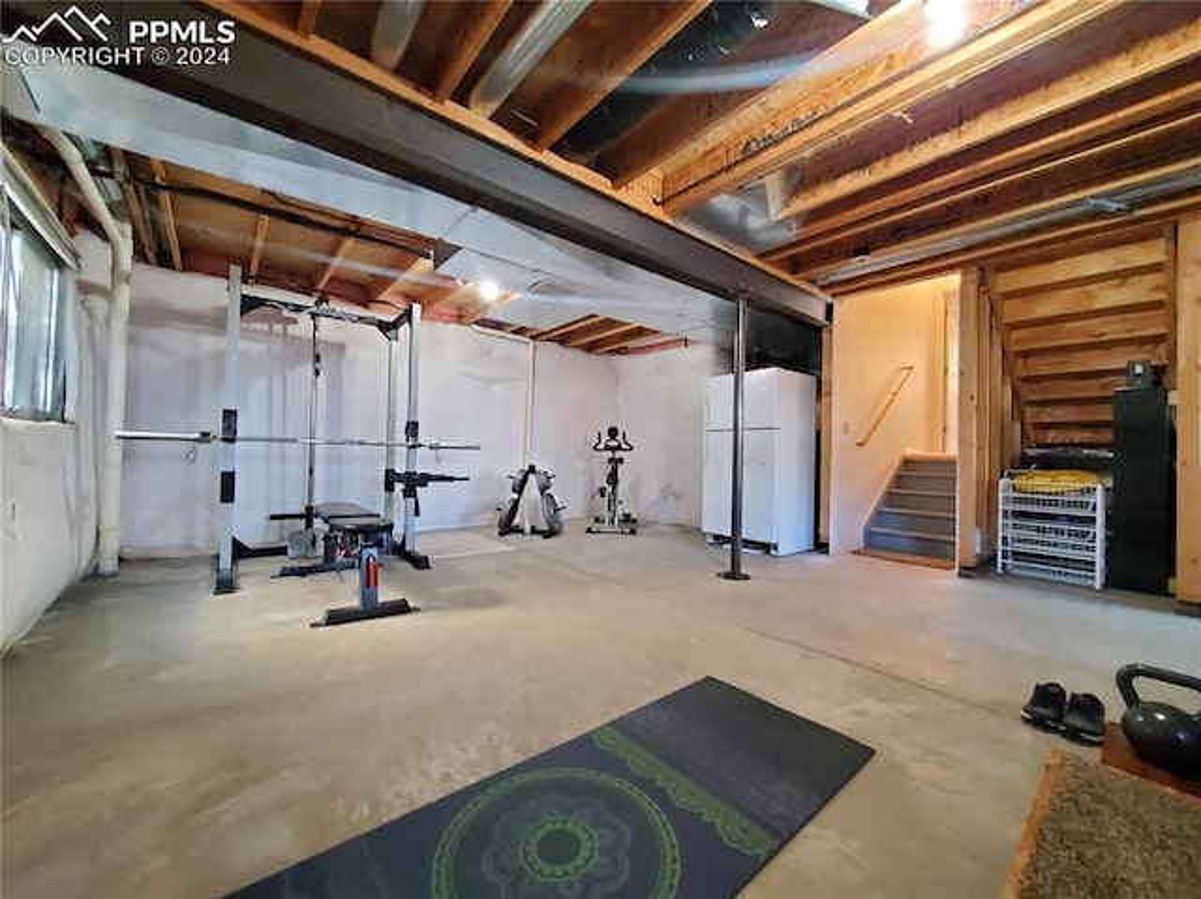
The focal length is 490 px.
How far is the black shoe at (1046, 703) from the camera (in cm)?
177.0
